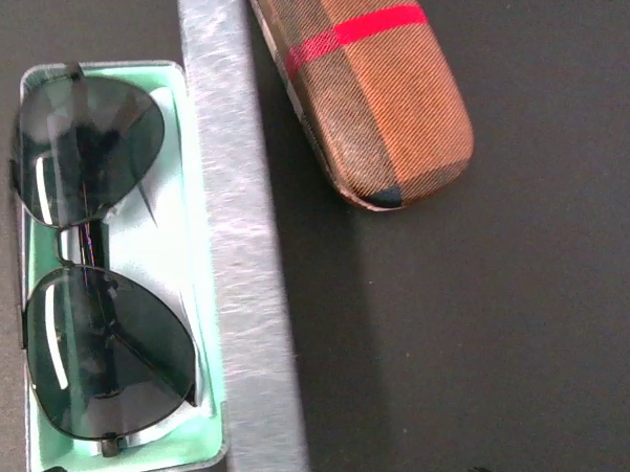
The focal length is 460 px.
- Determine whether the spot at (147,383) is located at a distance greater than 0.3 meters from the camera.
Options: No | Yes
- No
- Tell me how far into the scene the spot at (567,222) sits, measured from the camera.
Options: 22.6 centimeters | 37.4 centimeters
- 22.6 centimeters
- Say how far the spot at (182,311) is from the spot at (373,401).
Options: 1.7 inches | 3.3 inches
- 3.3 inches
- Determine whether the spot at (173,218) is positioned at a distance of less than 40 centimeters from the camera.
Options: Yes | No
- Yes
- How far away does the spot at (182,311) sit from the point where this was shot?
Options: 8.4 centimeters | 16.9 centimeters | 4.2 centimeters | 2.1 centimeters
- 16.9 centimeters
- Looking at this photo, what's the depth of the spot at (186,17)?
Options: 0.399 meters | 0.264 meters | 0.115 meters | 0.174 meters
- 0.115 meters
